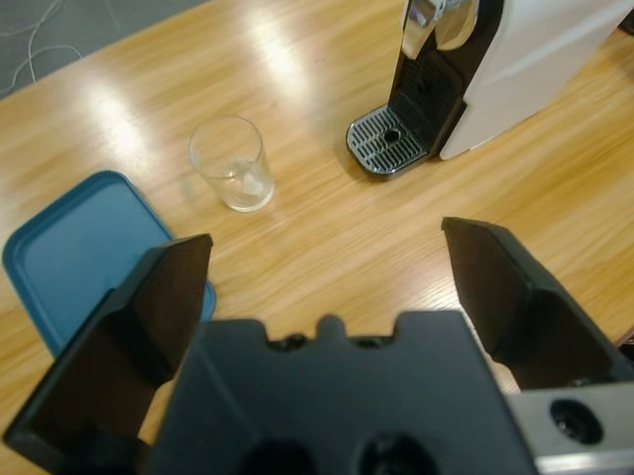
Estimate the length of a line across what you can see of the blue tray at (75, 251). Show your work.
True size ~ 17.3 cm
Edges: (24, 305), (137, 192)
Size in the image = sqrt((137 - 24)**2 + (305 - 192)**2) = 160 px
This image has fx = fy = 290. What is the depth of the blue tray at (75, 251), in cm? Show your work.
Depth = focal length * true size / size in the image = 290 * 17.3 / 160 = 31.4 cm
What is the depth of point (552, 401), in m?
0.047
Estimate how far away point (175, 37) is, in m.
0.418
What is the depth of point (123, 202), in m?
0.351
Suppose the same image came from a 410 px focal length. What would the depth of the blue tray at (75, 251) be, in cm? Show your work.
Depth = focal length * true size / size in the image = 410 * 17.3 / 160 = 44.3 cm
